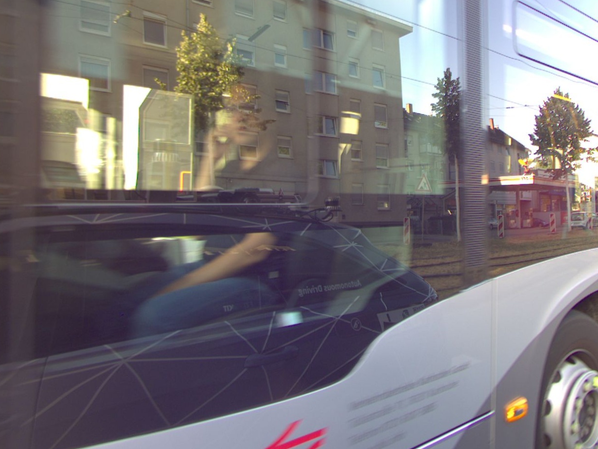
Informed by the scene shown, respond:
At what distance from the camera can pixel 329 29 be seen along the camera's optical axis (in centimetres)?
126

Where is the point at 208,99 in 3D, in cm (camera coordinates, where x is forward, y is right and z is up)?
(112, -21, 28)

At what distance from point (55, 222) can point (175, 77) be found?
1.07 metres

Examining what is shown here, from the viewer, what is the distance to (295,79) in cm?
123

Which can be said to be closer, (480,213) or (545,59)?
(545,59)

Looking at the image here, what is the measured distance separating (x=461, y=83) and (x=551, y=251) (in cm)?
410

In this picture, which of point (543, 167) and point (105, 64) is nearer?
point (105, 64)

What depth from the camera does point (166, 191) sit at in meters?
1.19

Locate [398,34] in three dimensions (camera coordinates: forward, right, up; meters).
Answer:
(1.55, 0.33, 0.60)

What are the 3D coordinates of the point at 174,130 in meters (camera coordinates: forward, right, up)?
(1.13, -0.28, 0.21)

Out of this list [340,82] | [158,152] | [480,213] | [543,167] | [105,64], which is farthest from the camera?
[480,213]

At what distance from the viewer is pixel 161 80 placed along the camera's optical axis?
41.1 inches

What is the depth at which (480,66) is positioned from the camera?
5.54 feet

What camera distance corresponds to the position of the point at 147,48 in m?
1.07

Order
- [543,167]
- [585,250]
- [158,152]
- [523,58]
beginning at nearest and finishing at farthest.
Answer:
[158,152]
[523,58]
[543,167]
[585,250]

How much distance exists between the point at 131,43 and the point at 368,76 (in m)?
0.74

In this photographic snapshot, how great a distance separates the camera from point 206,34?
3.62 ft

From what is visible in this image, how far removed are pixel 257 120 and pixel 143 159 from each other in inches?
14.3

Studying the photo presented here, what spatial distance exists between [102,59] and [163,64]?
0.12 meters

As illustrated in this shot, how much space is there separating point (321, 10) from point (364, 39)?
175 millimetres

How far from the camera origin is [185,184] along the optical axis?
116cm

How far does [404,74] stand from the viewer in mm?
1627

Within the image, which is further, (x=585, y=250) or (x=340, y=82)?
(x=585, y=250)
